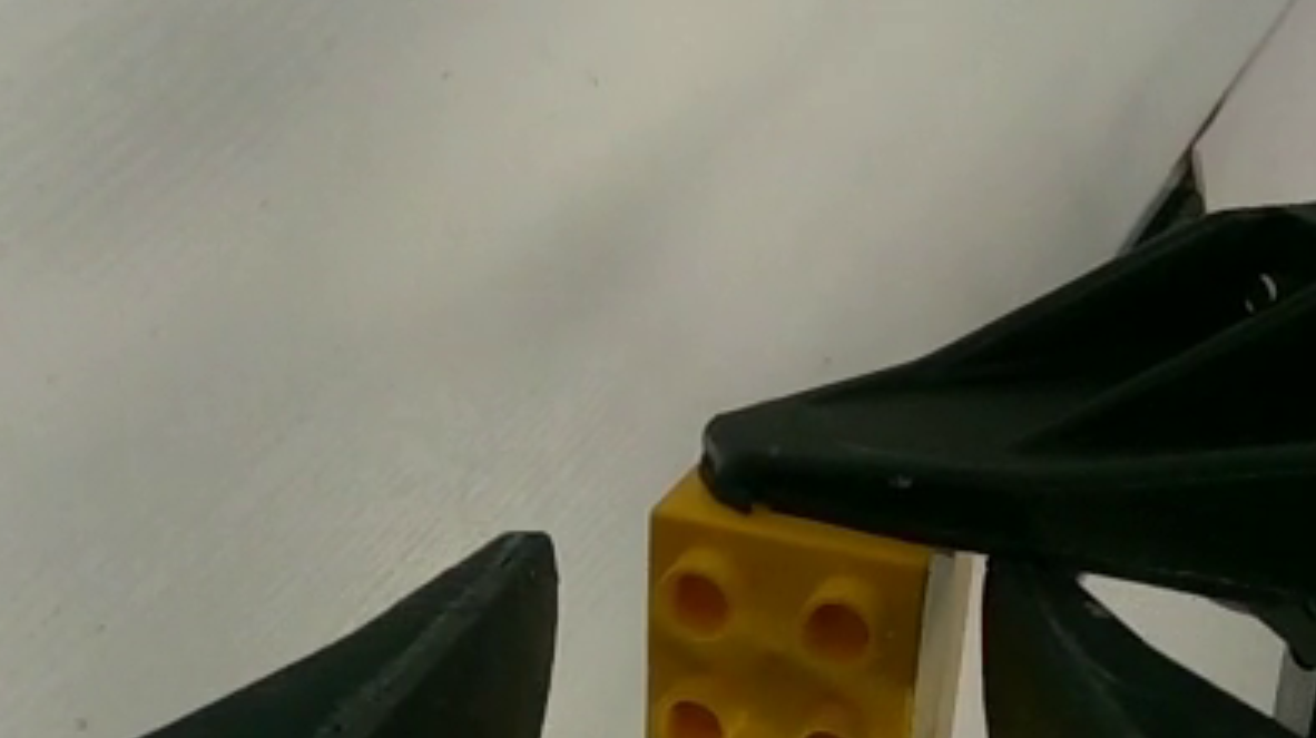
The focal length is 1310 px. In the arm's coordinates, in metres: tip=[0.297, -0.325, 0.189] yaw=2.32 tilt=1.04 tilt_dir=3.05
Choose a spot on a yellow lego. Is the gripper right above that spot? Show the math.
Yellow lego: at (803, 639)
Spot straight below the gripper: (760, 566)
Gap right in the image ~ -0.003 m
Gap up in the image ~ -0.005 m
Image right, in the arm's axes = (cos(yaw), sin(yaw)) = (cos(2.32), sin(2.32)) = (-0.681, 0.732)
Image up, in the arm's axes = (-sin(yaw), cos(yaw)) = (-0.732, -0.681)
Move = gap right * image right + gap up * image up = -0.003 * (-0.681, 0.732) + (-0.005) * (-0.732, -0.681) = (0.006, 0.001) m
New position = tip + move = (0.297, -0.325) + (0.006, 0.001) = (0.303, -0.324) m
Distance to move = sqrt(0.006**2 + 0.001**2) = 0.006 m
Lined up (within 0.02 m)? 0.006 < 0.02, so yes
